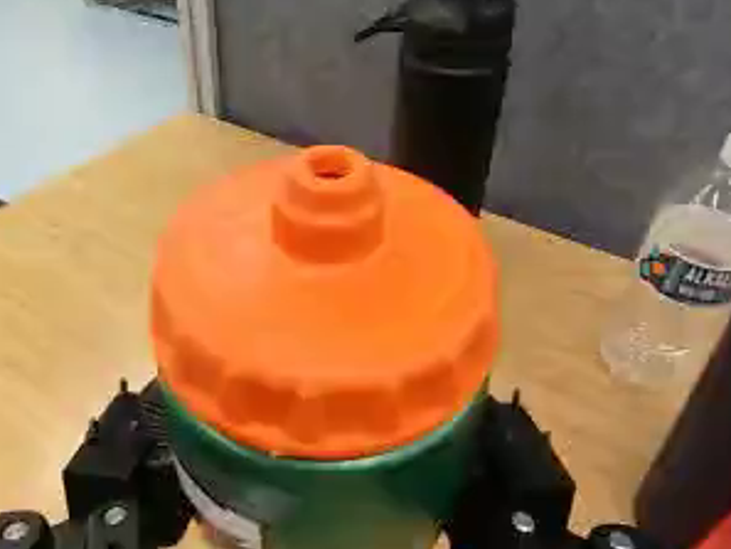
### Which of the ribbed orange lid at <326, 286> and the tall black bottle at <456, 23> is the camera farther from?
It would be the tall black bottle.

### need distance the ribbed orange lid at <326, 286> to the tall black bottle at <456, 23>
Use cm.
Estimated: 30.0 cm.

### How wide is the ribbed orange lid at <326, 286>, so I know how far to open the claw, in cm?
It's about 5.9 cm across.

